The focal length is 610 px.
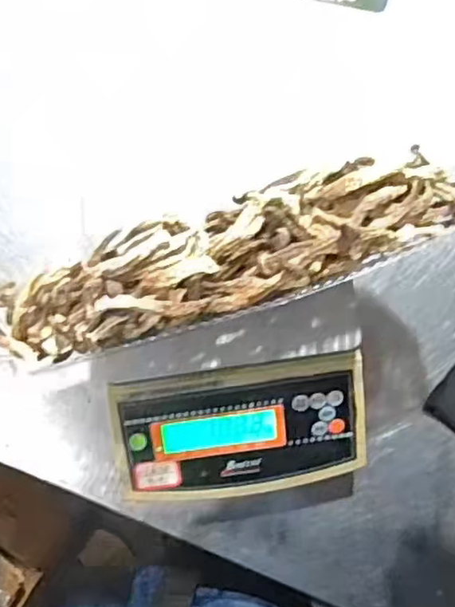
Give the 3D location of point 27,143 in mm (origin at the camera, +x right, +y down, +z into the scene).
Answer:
(-177, -141, 521)

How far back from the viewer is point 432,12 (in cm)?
55.7

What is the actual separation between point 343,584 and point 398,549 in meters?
0.053

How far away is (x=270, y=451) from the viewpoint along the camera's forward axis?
0.461 metres

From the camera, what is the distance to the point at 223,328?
1.382 feet

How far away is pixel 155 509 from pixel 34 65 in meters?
0.398

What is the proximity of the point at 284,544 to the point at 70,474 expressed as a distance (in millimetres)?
184

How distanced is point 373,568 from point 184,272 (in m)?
0.309

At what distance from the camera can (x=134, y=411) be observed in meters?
0.434

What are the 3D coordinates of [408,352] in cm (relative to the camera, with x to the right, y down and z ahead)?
(14.9, 4.1, 52.1)

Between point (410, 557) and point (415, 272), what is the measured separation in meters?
0.234

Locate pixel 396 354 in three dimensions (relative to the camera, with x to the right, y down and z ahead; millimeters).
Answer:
(139, 43, 520)

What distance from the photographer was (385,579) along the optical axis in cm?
49.7

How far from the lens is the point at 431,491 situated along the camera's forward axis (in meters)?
0.516

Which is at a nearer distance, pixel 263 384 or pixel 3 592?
pixel 263 384

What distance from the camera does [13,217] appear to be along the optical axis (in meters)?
0.513

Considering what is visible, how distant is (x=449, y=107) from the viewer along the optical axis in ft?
1.802

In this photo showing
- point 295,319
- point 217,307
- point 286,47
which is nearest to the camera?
point 217,307

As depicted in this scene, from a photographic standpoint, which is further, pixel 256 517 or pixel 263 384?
pixel 256 517

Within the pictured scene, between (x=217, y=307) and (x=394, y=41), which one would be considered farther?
(x=394, y=41)

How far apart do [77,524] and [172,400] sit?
0.582 metres

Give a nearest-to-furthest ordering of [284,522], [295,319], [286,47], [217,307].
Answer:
[217,307], [295,319], [284,522], [286,47]

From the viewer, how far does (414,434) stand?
1.695ft
